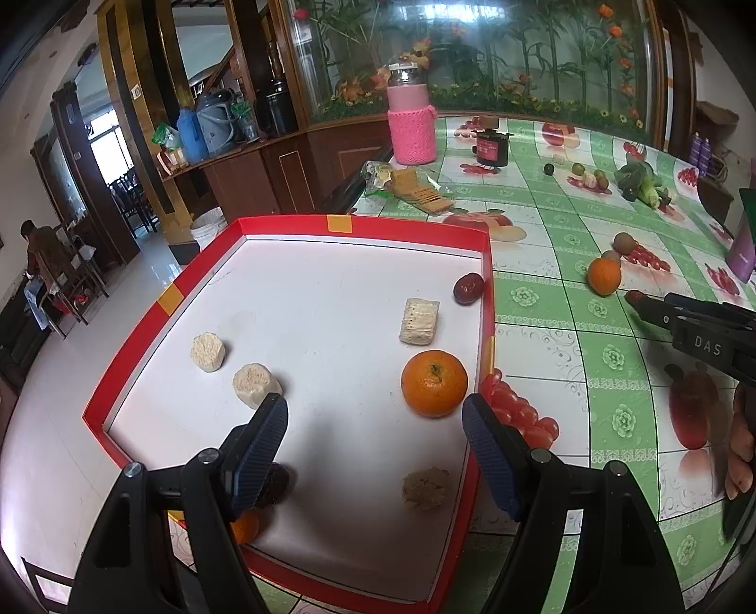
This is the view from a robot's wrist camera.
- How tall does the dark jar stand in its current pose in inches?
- about 2in
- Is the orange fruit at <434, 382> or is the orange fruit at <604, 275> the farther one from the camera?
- the orange fruit at <604, 275>
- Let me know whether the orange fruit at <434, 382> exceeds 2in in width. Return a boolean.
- false
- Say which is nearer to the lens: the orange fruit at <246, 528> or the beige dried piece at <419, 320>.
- the orange fruit
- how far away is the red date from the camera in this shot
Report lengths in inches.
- about 8in
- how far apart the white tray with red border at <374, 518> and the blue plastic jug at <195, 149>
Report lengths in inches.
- about 69in
